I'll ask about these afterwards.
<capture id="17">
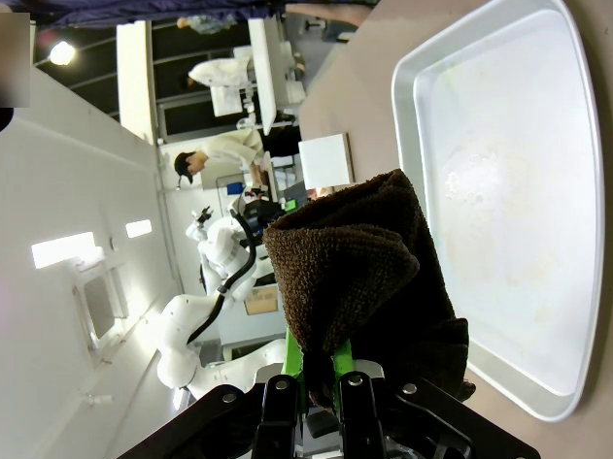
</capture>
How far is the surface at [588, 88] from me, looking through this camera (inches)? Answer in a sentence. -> The surface at [588, 88] is at a depth of 6.9 in.
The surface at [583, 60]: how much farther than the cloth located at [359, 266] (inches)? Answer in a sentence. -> The distance from the camera to the surface at [583, 60] exceeds that to the cloth located at [359, 266] by 2.1 in.
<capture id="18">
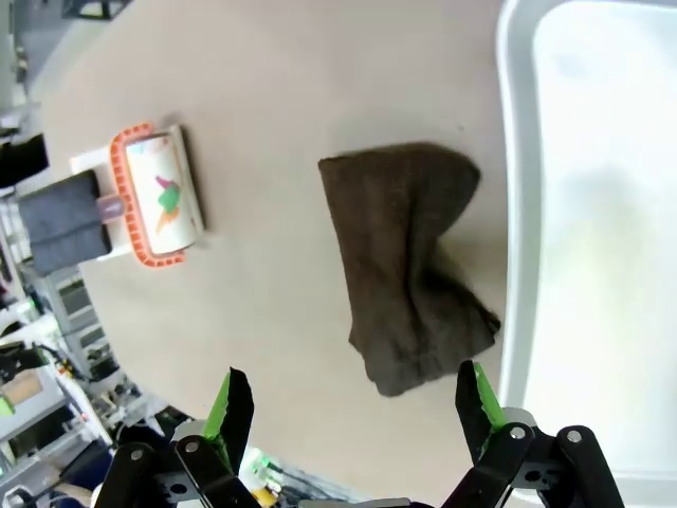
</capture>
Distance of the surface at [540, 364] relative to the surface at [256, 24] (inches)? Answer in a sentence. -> Measured in 3D, the distance from the surface at [256, 24] to the surface at [540, 364] is 12.5 in.
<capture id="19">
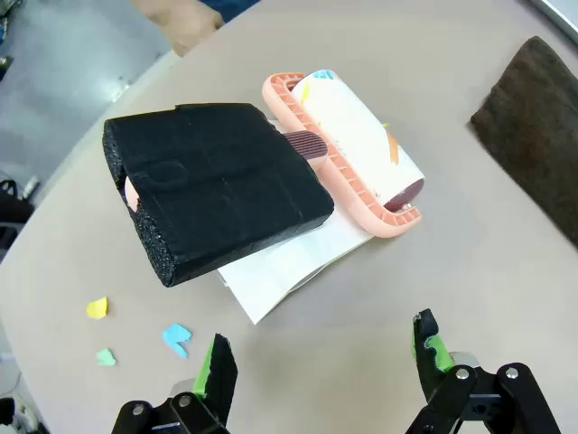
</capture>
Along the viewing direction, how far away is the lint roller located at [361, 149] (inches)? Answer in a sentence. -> The lint roller located at [361, 149] lies at roughly 7.6 in from the camera.
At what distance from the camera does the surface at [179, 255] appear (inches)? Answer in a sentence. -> Looking through the camera, the surface at [179, 255] is about 4.2 in away.
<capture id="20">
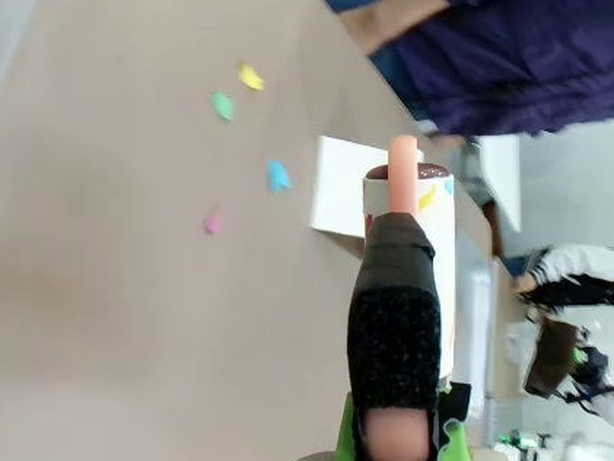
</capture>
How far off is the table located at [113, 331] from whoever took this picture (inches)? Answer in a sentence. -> From where the picture was taken, the table located at [113, 331] is about 12.5 in away.
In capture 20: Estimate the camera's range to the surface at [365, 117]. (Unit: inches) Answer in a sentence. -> Seen from the camera, the surface at [365, 117] lies at a depth of 25.8 in.
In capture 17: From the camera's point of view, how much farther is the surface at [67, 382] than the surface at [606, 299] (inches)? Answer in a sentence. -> Behind the surface at [606, 299], at a greater camera distance, sits the surface at [67, 382], by 72.2 in.
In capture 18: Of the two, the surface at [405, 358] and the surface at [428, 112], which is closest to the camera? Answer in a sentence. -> From the camera's viewpoint, the closer of the surface at [405, 358] and the surface at [428, 112] is the surface at [428, 112].
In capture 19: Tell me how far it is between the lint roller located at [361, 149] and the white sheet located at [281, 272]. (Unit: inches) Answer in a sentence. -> From the lint roller located at [361, 149] to the white sheet located at [281, 272] it is 3.5 in.
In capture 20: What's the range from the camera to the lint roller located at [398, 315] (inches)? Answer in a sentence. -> The distance between the camera and the lint roller located at [398, 315] comes out to 3.6 in.
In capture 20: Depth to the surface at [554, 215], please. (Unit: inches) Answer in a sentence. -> The estimated depth of the surface at [554, 215] from the camera is 153.0 in.
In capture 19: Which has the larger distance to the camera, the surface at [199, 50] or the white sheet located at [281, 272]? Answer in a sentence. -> From the camera's viewpoint, the farther of the surface at [199, 50] and the white sheet located at [281, 272] is the surface at [199, 50].
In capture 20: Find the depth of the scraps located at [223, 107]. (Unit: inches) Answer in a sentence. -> From where the picture was taken, the scraps located at [223, 107] are about 16.6 in away.
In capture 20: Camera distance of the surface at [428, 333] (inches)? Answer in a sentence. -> The distance between the camera and the surface at [428, 333] comes out to 3.6 in.
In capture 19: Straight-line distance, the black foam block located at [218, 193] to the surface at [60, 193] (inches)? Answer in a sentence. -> In the real scene, the black foam block located at [218, 193] and the surface at [60, 193] are separated by 11.6 in, point to point.
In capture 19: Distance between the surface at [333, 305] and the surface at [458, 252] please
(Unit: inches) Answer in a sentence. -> The distance separating the surface at [333, 305] and the surface at [458, 252] is roughly 4.0 in.
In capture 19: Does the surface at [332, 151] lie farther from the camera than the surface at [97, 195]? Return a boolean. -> False
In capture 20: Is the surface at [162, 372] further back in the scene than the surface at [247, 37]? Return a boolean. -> False
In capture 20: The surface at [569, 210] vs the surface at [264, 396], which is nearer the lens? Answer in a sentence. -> For the surface at [569, 210] versus the surface at [264, 396], closer to the camera is the surface at [264, 396].
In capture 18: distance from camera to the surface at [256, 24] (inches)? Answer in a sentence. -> The scene depth at the surface at [256, 24] is 9.8 in.
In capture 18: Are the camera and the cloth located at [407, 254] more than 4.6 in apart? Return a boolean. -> True
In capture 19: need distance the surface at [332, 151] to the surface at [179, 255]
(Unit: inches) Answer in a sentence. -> The distance from the surface at [332, 151] to the surface at [179, 255] is 4.7 in.
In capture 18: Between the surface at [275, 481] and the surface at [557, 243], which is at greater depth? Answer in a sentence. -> Checking the surface at [275, 481] against the surface at [557, 243], the farther from the camera turns out to be the surface at [275, 481].
